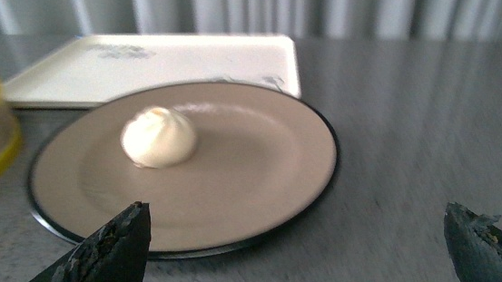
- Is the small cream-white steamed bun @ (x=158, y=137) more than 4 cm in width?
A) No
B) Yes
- B)
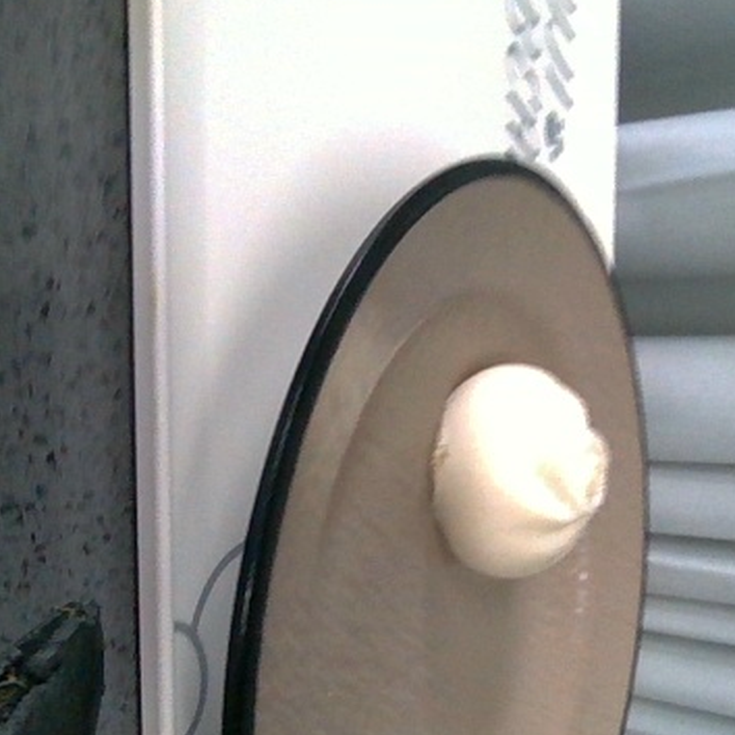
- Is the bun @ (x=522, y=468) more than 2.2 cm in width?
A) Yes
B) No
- A)
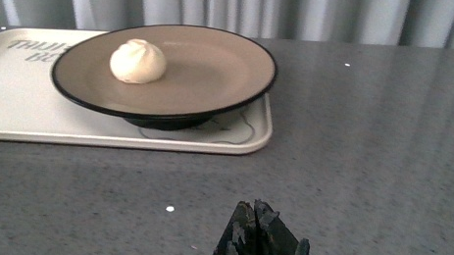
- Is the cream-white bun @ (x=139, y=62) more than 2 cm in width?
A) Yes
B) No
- A)
